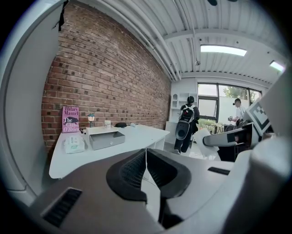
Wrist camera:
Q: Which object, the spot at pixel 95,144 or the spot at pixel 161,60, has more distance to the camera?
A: spot at pixel 161,60
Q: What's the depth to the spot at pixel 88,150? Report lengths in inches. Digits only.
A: 12.3
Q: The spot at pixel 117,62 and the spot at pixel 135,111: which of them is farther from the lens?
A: spot at pixel 135,111
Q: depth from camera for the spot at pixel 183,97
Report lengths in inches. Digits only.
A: 97.5
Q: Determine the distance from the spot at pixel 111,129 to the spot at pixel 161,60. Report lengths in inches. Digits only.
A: 83.1
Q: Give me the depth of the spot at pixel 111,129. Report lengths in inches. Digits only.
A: 21.5
